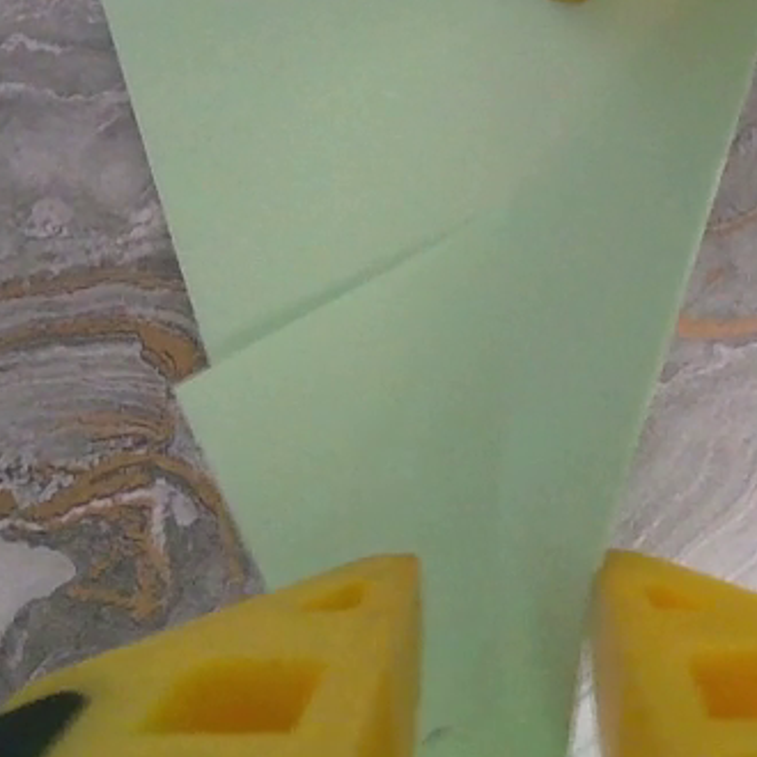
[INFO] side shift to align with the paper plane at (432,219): left by 1.0 centimeters
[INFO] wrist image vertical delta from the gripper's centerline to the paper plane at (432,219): up by 2.0 centimeters
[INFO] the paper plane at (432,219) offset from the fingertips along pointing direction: 5.4 centimeters
